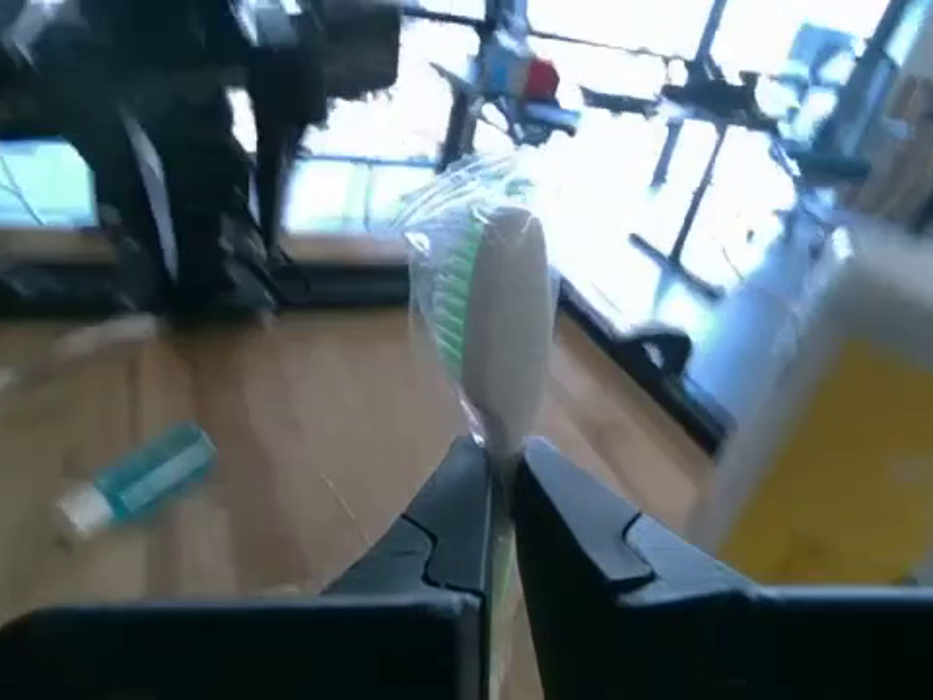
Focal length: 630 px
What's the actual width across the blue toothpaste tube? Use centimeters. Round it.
Something like 3 cm.

